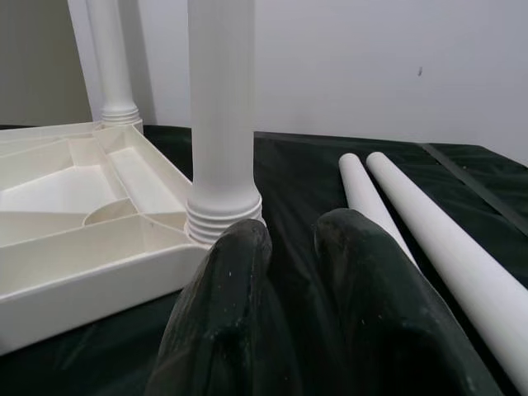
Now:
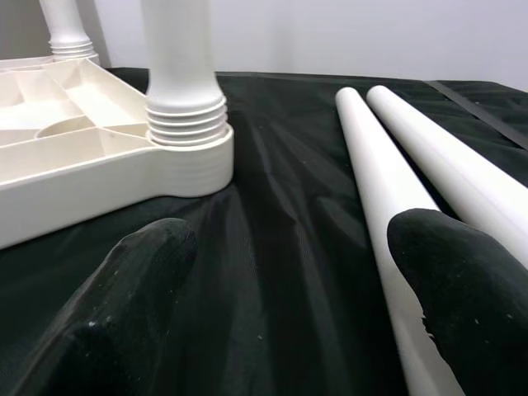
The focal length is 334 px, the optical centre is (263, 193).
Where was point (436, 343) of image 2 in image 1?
on the gripper
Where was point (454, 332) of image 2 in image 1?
on the gripper
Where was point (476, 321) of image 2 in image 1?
on the gripper
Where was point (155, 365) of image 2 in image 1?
on the gripper
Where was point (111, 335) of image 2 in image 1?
on the gripper
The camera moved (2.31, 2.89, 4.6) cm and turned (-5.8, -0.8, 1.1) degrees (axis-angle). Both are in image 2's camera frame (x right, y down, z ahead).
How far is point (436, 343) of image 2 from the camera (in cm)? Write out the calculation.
Match in image 1: it moves with the camera, so can't triangulate
Depth ≈ 7.7 cm
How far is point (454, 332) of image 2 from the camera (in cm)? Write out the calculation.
Match in image 1: it moves with the camera, so can't triangulate
Depth ≈ 6.8 cm
